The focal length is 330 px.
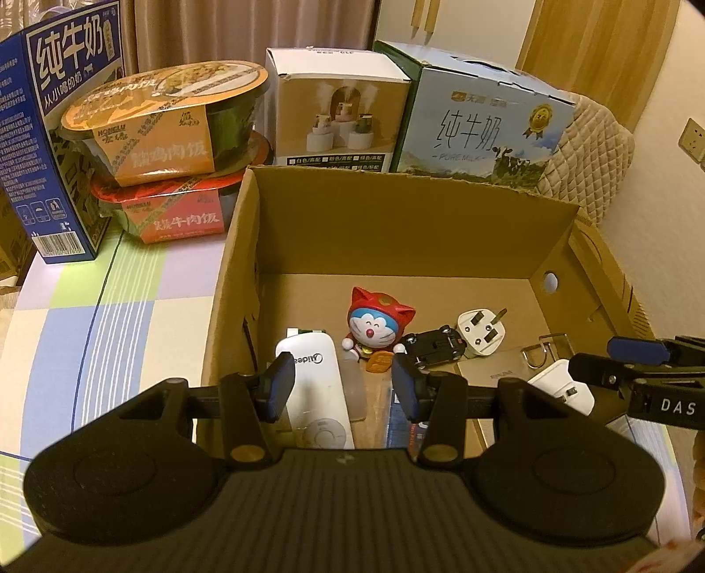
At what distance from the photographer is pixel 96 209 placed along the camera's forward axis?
0.998 feet

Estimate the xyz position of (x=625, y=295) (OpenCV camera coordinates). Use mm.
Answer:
(255, 14, 218)

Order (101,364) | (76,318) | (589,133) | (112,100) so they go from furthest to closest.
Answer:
(589,133) → (76,318) → (101,364) → (112,100)

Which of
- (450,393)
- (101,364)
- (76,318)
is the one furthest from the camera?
(76,318)

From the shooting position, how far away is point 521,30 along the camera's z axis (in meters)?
0.385

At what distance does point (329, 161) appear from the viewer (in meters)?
0.332

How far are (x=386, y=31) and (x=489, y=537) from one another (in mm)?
1214

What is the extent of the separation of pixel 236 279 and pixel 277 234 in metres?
0.111

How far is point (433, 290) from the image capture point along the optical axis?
34.5cm

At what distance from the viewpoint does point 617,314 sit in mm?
225

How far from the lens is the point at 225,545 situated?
0.116ft

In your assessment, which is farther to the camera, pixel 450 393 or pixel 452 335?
pixel 452 335

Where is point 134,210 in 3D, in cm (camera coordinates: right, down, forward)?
(-20.6, -6.8, 27.0)

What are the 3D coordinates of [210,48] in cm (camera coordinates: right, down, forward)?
(-49.9, -86.2, 92.7)

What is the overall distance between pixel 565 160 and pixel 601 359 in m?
0.549

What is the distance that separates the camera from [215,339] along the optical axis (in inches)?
5.70

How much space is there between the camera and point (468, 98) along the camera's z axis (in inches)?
11.76

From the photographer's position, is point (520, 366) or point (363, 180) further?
point (520, 366)

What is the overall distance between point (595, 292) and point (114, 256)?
0.526m

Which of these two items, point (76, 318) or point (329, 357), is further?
point (76, 318)

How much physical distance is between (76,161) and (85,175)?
0.028 metres

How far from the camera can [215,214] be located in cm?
31.8

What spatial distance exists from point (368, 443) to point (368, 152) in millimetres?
284
